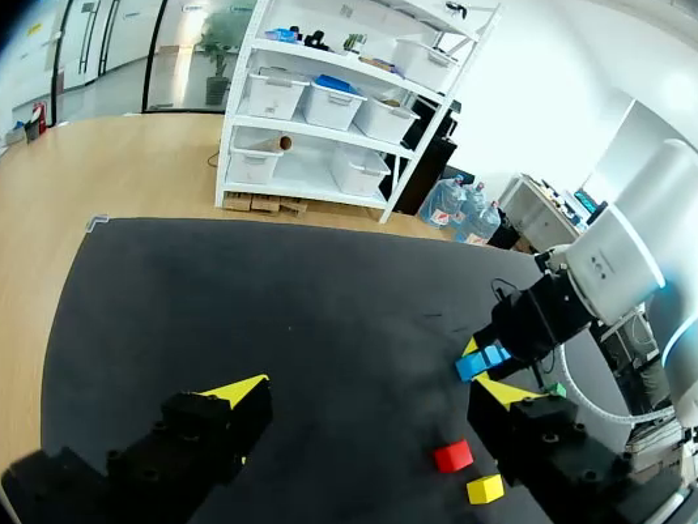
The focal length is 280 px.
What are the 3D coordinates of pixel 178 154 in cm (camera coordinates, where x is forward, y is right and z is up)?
(173.0, -133.5, 84.9)

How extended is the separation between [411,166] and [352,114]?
55.0 centimetres

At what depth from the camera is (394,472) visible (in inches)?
8.71

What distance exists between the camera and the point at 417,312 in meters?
0.401

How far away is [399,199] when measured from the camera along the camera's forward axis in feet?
6.551

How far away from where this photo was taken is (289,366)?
276mm

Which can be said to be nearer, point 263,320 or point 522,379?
point 263,320

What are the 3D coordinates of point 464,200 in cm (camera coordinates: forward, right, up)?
(198.4, 89.4, 49.3)

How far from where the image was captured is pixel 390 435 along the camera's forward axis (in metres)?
0.252

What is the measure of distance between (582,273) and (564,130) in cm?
307.8

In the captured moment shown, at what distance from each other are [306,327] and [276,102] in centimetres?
124.1

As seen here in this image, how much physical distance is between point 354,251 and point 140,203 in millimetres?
1568

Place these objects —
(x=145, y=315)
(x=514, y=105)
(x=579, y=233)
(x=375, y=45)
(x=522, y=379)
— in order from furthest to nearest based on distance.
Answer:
(x=514, y=105) → (x=579, y=233) → (x=375, y=45) → (x=522, y=379) → (x=145, y=315)

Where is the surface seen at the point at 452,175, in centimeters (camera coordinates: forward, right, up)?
(228.8, 92.7, 79.7)

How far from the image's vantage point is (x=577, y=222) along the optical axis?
1.855m

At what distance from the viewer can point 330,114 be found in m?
1.283

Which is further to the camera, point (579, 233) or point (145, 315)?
point (579, 233)

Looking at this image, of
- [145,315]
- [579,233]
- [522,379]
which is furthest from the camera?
[579,233]

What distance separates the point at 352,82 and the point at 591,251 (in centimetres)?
177.7

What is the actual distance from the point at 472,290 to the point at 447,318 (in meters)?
0.120

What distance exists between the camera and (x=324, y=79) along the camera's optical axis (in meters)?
1.291

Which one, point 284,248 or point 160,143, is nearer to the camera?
point 284,248

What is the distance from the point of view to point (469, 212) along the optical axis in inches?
77.70
